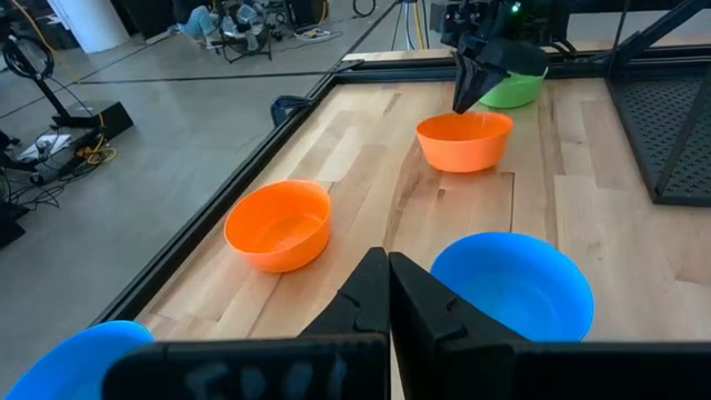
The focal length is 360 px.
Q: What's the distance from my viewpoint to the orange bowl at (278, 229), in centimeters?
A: 44.2 centimeters.
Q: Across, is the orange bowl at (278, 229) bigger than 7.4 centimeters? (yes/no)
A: yes
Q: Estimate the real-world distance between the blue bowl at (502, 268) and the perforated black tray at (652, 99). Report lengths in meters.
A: Looks like 0.403 meters.
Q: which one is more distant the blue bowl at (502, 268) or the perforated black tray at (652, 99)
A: the perforated black tray
